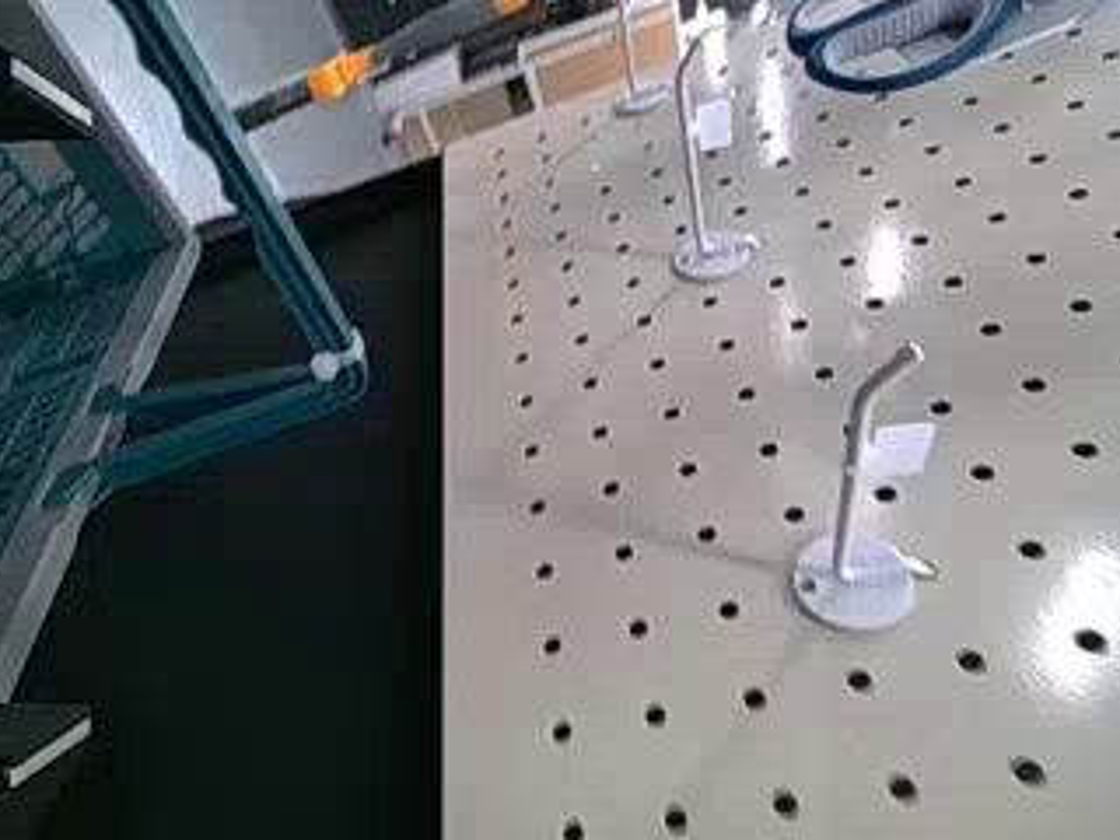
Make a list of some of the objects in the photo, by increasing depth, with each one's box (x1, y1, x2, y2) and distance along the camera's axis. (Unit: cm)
- white metal hook: [833, 343, 924, 581], 15.6 cm
- white metal hook: [672, 32, 760, 284], 34.6 cm
- white metal hook: [616, 0, 668, 116], 46.8 cm

